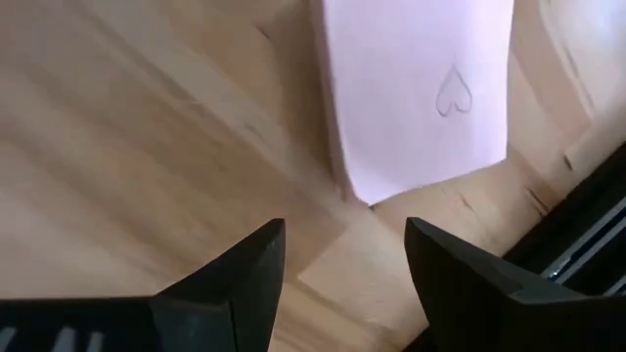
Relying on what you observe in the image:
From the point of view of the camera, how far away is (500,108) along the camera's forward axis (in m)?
0.134

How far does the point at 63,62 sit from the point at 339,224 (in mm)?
111

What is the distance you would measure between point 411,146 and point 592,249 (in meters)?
0.121

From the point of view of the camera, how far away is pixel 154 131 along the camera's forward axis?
0.106 m

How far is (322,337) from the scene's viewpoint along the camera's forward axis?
0.156 meters

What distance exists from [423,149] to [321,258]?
2.52 inches

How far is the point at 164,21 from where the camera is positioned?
97mm

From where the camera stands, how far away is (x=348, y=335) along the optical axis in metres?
0.160

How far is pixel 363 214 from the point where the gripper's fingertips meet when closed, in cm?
3.1

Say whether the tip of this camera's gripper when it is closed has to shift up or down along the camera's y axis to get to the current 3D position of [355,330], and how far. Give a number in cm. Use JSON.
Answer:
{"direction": "down", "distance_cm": 6.0}

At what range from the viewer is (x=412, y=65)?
0.384 ft

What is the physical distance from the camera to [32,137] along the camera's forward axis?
98 millimetres

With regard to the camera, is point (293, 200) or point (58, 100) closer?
point (58, 100)

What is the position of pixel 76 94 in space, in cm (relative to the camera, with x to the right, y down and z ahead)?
(-7.5, -2.5, 9.7)

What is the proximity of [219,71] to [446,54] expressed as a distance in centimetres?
8.3

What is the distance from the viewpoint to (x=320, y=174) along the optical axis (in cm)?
12.7

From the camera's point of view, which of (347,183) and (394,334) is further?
(394,334)

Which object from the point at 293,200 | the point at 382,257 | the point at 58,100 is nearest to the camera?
the point at 58,100

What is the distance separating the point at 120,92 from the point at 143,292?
77mm

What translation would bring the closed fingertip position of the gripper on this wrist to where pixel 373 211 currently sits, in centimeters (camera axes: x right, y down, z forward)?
(1.3, -0.3, 3.0)

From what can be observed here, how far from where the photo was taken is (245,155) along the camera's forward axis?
4.61 inches

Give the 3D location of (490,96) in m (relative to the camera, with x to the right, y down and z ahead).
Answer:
(0.071, -0.033, 0.130)

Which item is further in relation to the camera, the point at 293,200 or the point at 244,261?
the point at 293,200

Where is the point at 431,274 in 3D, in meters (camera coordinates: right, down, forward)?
(0.030, 0.026, 0.085)

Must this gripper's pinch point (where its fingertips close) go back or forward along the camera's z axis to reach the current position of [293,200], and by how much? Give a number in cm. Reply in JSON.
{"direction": "forward", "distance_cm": 1.9}

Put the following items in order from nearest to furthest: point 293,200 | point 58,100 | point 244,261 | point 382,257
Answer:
1. point 244,261
2. point 58,100
3. point 293,200
4. point 382,257

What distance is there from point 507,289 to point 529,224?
13.3 cm
